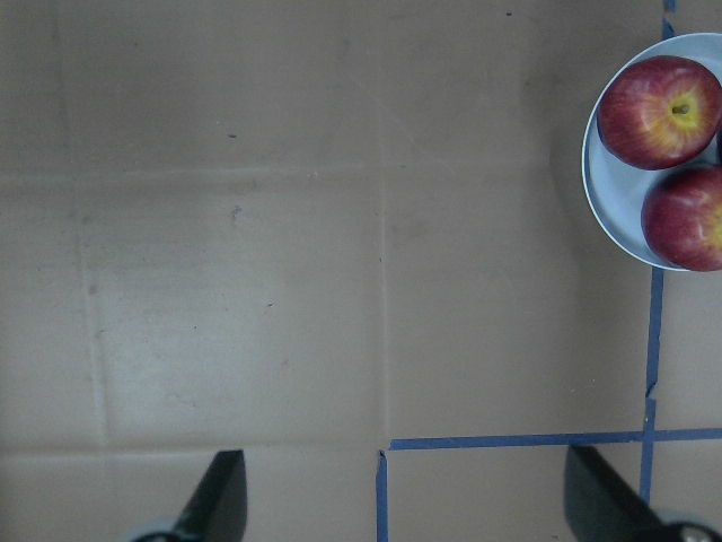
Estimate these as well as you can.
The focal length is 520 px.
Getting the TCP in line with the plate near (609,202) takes 18.4cm to the right and 8.6cm up.
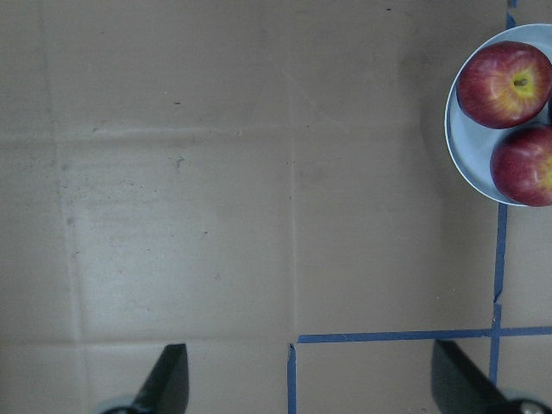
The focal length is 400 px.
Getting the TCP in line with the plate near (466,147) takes 18.3cm to the right and 9.4cm up.
